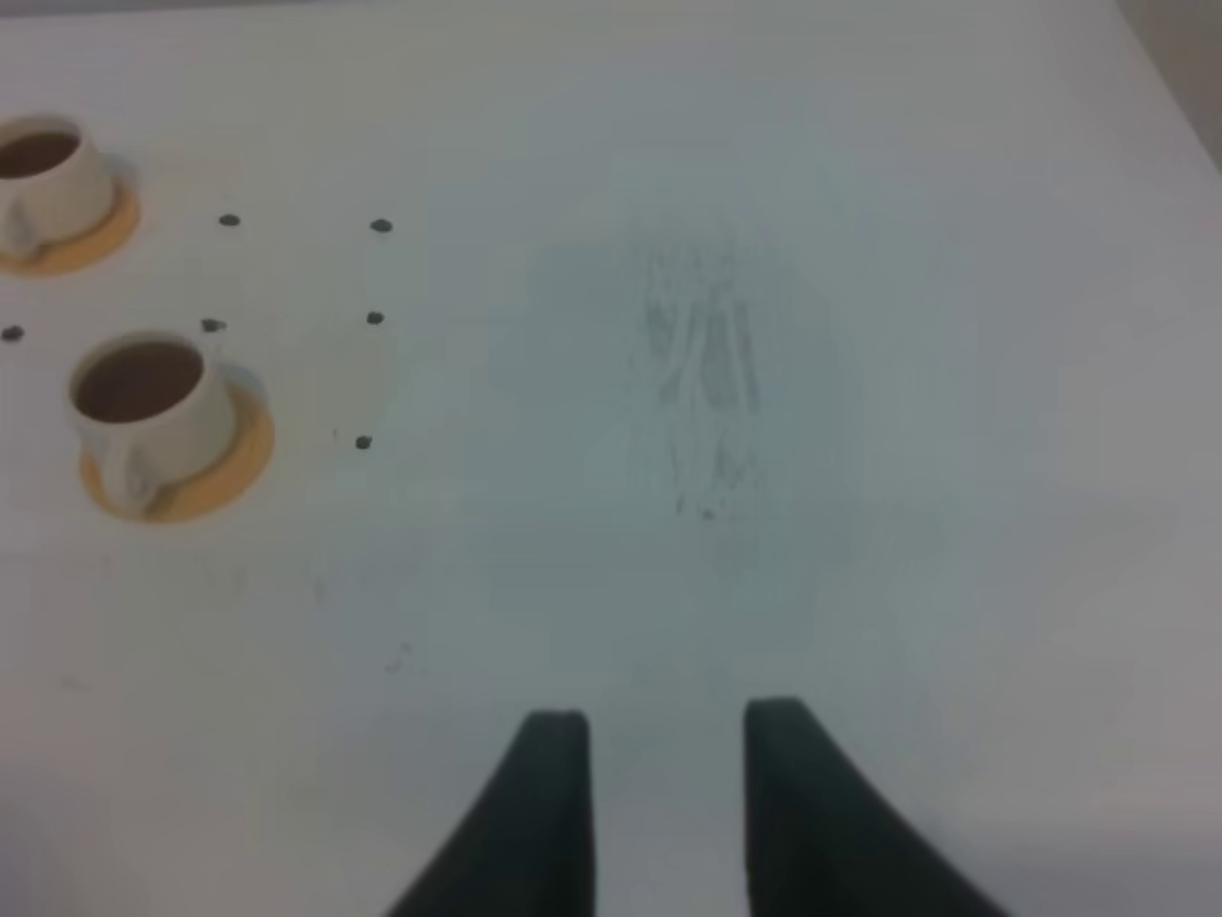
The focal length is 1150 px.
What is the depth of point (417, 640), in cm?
40.5
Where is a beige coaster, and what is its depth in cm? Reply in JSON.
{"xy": [218, 486], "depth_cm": 44.6}
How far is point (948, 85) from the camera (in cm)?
60.9
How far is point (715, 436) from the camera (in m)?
0.461
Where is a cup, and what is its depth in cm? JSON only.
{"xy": [149, 409], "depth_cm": 44.4}
